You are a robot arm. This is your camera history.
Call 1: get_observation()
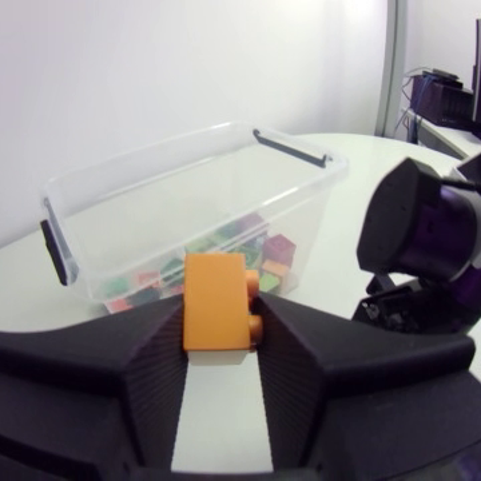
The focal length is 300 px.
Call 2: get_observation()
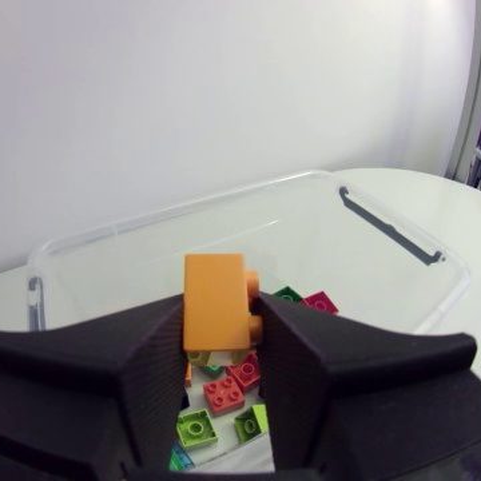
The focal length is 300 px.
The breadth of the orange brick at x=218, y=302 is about 1.9 cm.
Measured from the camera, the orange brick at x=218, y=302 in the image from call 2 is 8.8 cm away.
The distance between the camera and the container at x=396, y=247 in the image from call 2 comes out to 23.3 cm.
